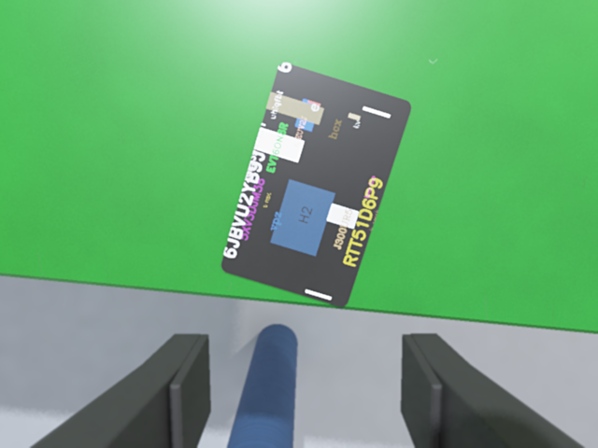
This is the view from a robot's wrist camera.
the card offset from fingertips along pointing direction (metres)	0.078
point (349, 235) depth value (metres)	0.190
the card L-R distance from jaws (metres; count right as positive)	+0.004
point (24, 203) forward distance from tips along the approach axis (metres)	0.079
